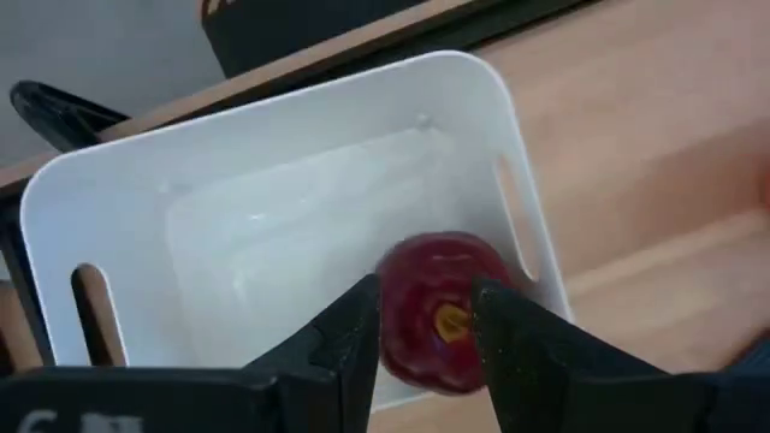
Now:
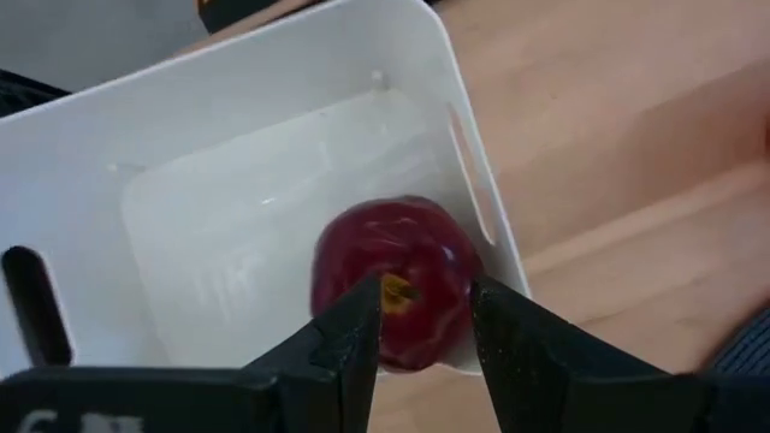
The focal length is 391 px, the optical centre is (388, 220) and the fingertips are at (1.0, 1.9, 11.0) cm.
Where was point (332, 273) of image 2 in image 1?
[394, 300]
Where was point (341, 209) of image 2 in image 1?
[373, 231]
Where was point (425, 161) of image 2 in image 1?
[461, 191]
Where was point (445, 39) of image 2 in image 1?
[506, 97]
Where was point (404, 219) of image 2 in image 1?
[463, 256]
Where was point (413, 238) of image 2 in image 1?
[470, 273]
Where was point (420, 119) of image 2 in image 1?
[461, 157]
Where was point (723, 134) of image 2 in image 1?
[724, 184]
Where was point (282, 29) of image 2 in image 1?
[341, 86]
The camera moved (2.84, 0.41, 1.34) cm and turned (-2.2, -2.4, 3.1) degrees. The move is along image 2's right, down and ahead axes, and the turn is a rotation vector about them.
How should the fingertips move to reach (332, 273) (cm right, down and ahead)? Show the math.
Same point in image 1: (394, 300)
Lens distortion: small
Without the rotation = (394, 300) rotated by (2.2, 2.4, -3.1) degrees = (414, 284)
Parallax in x = 414 - 332 = 82 px
Pixels from centre = 414 - 388 = 26 px
Depth = (focal length × move right - pixels from centre × move ahead) / parallax = (391 × 2.84 - 26 × 1.34) / 82 = (1110.44 - 34.84) / 82 = 1075.6 / 82 = 13.1 cm
Right of the camera = (x - centre x) × depth / focal length = (332 - 388) × 13.1 / 391 = -1.9 cm
Down from the camera = (y - centre y) × depth / focal length = (273 - 220) × 13.1 / 391 = 1.8 cm
Offset = (right, down, depth) - fingertips = (-1.9, 1.8, 13.1) - (1.0, 1.9, 11.0) = (-2.9, -0.1, 2.1) cm
Is that point where the fingertips would close? no
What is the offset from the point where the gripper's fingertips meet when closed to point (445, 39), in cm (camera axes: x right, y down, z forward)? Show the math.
Same point in image 1: (506, 97)
Lens distortion: small
Without the rotation = (506, 97) rotated by (2.2, 2.4, -3.1) degrees = (518, 72)
Parallax in x = 518 - 445 = 73 px
Pixels from centre = 518 - 388 = 130 px
Depth = (focal length × move right - pixels from centre × move ahead) / parallax = (391 × 2.84 - 130 × 1.34) / 73 = (1110.44 - 174.2) / 73 = 936.24 / 73 = 12.8 cm
Right of the camera = (x - centre x) × depth / focal length = (445 - 388) × 12.8 / 391 = 1.9 cm
Down from the camera = (y - centre y) × depth / focal length = (39 - 220) × 12.8 / 391 = -5.9 cm
Offset = (right, down, depth) - fingertips = (1.9, -5.9, 12.8) - (1.0, 1.9, 11.0) = (0.9, -7.8, 1.8) cm
Is that point where the fingertips would close? no
